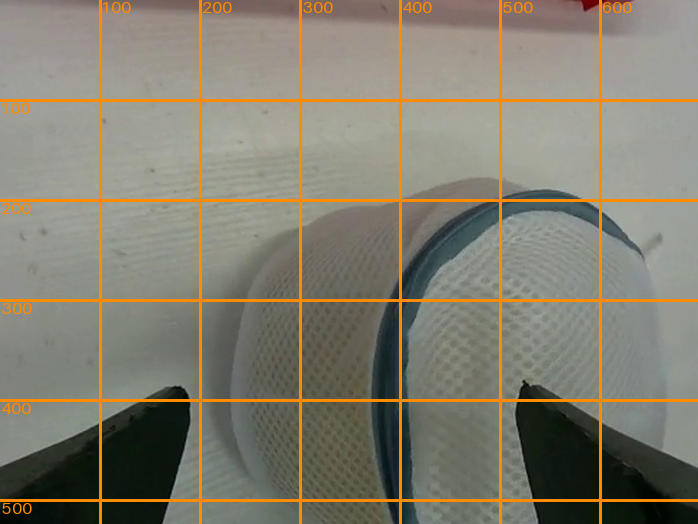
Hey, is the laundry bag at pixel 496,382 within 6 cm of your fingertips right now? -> yep
